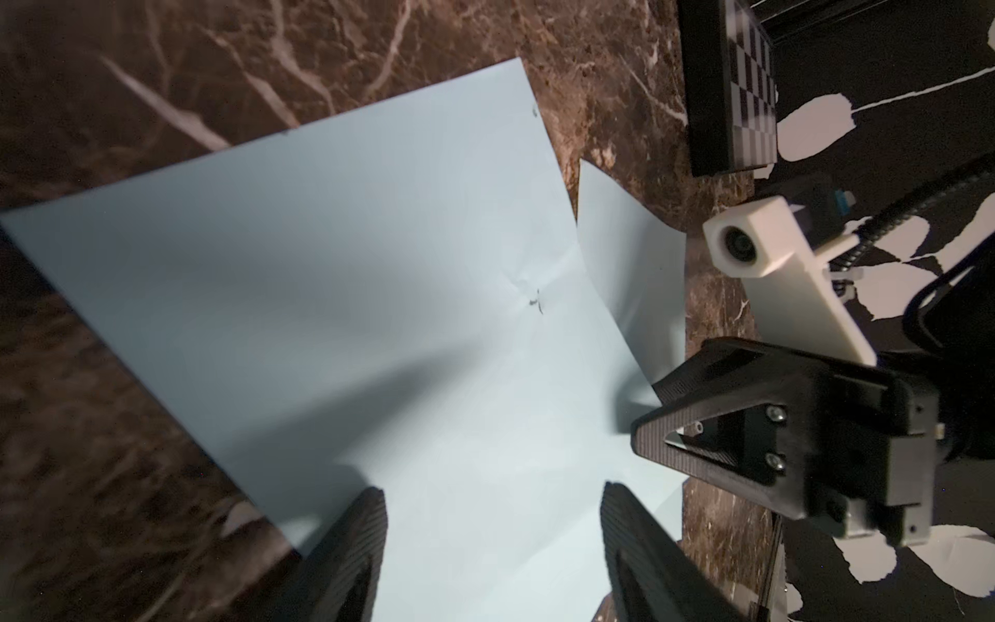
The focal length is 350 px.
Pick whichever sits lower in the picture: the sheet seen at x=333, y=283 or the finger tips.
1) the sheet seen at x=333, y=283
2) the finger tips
2
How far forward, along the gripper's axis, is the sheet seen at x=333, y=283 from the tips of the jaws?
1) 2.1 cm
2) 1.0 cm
1
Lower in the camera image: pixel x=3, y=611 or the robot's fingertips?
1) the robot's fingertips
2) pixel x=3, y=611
2
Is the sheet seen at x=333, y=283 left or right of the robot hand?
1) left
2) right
1
